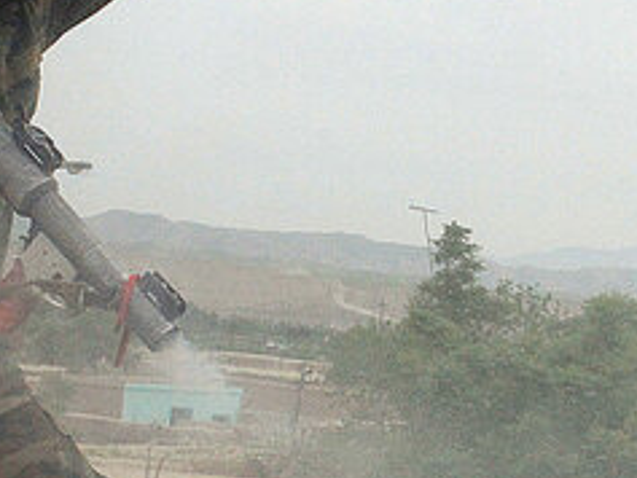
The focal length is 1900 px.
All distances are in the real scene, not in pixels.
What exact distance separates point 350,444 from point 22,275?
9.01 metres

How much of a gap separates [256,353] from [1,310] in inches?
493

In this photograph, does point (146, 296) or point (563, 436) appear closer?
point (146, 296)

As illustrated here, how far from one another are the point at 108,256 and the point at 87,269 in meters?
0.04

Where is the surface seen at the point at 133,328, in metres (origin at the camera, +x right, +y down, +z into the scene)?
(-0.27, 0.13, 2.86)

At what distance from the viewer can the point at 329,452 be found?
12.0m

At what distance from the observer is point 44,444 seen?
115 inches

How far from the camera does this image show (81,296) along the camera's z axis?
290 centimetres

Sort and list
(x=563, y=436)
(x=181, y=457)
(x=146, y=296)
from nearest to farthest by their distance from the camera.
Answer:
(x=146, y=296) → (x=563, y=436) → (x=181, y=457)

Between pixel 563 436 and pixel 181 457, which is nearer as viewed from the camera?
pixel 563 436

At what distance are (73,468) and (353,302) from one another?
63.8ft

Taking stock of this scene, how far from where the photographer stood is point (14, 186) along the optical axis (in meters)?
2.79

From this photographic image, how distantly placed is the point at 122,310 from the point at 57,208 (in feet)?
0.59

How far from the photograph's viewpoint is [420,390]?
11.1 meters

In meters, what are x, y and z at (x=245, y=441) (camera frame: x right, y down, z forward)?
(-0.53, 1.52, 14.41)

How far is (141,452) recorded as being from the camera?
12.4 metres

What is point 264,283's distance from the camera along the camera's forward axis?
85.3ft

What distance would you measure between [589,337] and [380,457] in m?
1.47

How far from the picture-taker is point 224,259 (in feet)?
65.8

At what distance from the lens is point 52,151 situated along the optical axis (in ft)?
9.62

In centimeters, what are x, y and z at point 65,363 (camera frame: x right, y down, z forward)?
(-166, 83, 1289)

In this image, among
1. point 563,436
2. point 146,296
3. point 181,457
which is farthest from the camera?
point 181,457
